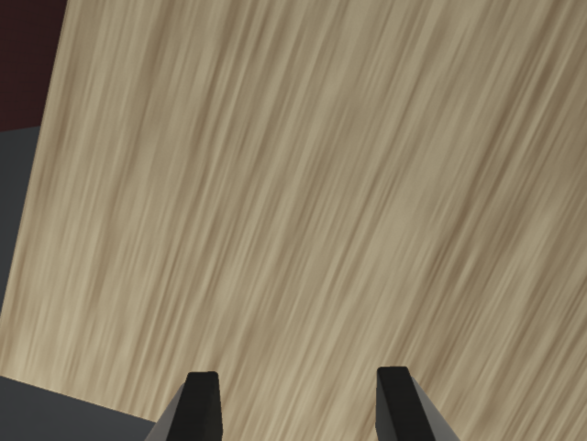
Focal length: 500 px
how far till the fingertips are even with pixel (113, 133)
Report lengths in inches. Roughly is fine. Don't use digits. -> Six inches.
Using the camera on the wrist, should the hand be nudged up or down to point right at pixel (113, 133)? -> Up.
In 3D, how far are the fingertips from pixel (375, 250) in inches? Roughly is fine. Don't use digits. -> Six inches.
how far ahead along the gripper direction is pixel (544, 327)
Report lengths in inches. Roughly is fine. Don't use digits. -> Six inches.
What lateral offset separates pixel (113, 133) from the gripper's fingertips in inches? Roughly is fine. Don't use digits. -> Four inches to the left.
